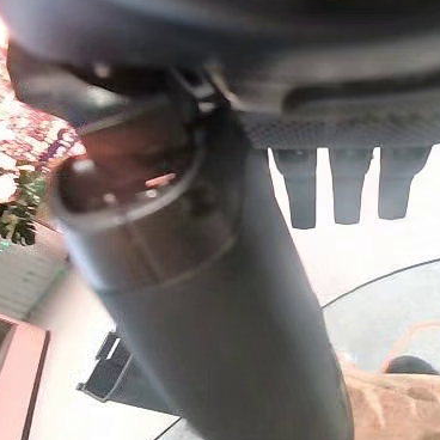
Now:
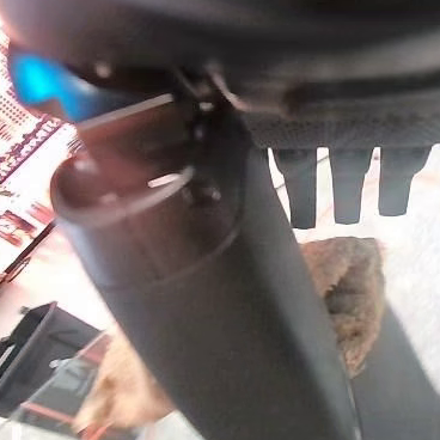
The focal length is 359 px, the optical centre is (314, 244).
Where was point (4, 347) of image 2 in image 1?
[112, 339]
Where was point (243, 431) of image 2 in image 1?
on the gripper
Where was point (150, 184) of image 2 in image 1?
moved
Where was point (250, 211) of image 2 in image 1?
on the gripper
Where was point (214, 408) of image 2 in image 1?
on the gripper
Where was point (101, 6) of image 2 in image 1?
on the gripper
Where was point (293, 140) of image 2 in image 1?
on the gripper
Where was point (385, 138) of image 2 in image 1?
on the gripper
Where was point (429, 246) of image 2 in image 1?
out of view
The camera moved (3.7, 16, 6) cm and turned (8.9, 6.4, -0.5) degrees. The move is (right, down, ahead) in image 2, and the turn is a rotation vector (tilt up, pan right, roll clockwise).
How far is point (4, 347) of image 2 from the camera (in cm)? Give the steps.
Match in image 1: (112, 339)
Lens distortion: small
With the camera's turn undone = (112, 339) rotated by (-8.9, -6.4, 0.5) degrees = (40, 410)
Parallax in y = 410 - 347 = 63 px
Pixels from centre = 410 - 244 = 166 px
Depth = (focal length × move down - pixels from centre × move ahead) / parallax = (359 × 16 - 166 × 6) / 63 = (5744 - 996) / 63 = 4748 / 63 = 75.4 cm
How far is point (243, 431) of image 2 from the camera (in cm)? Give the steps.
Match in image 1: it moves with the camera, so can't triangulate
Depth by eye ≈ 8.0 cm
